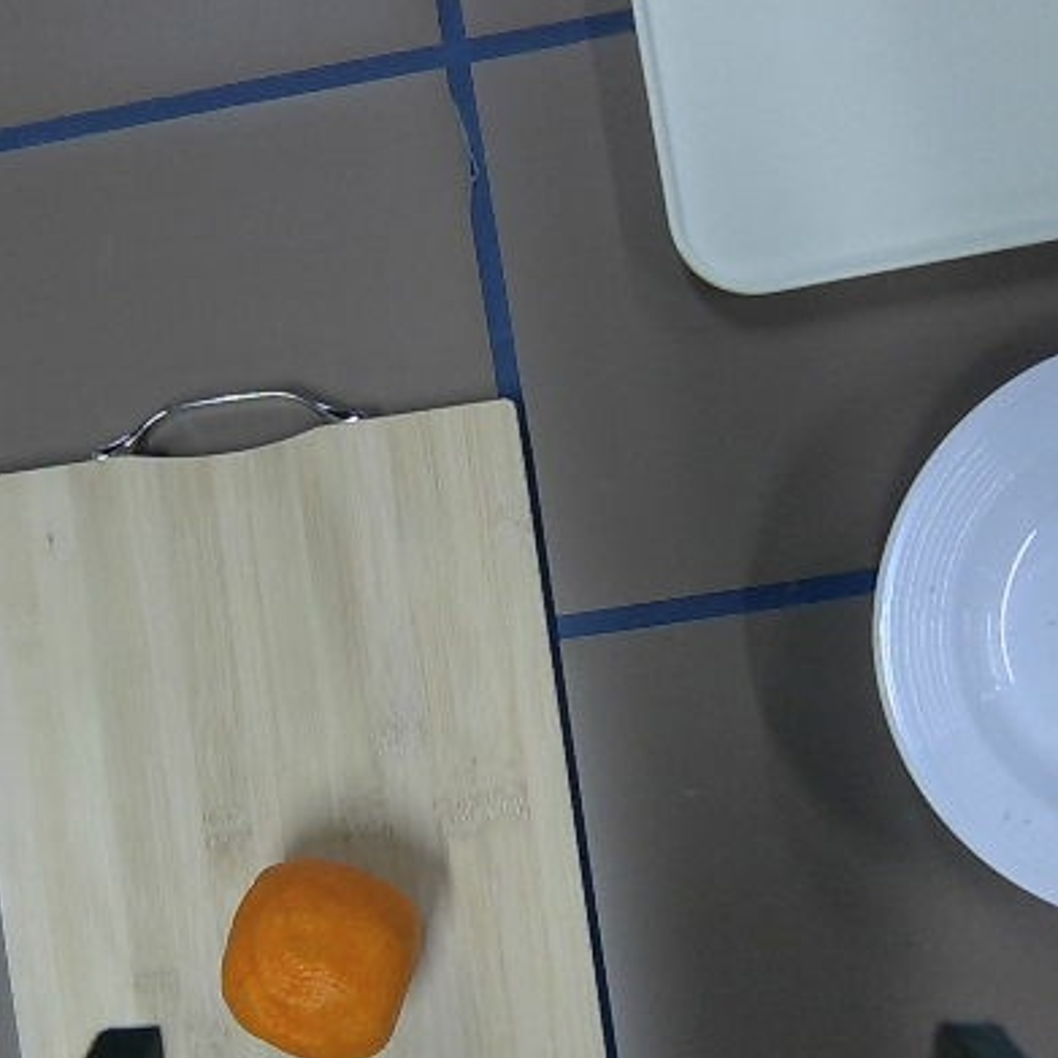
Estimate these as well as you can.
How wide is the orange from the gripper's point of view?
The real-world width of the orange is close to 71 mm.
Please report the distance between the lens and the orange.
Judging by eye, the orange is 445 mm from the camera.
